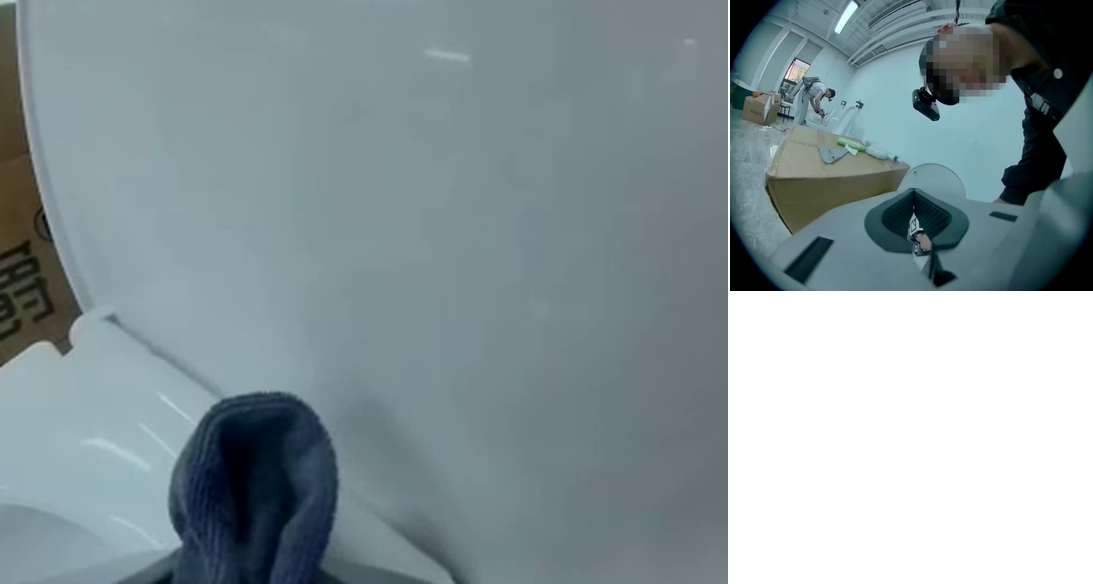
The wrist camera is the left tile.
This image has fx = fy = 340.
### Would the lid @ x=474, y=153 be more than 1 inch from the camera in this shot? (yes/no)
yes

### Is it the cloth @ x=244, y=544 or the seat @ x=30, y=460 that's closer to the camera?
the cloth

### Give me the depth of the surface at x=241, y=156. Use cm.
9.8 centimetres

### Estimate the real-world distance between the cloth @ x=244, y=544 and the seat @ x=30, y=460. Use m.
0.140 metres

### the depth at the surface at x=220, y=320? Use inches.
5.2 inches

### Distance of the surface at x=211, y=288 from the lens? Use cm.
12.7 centimetres

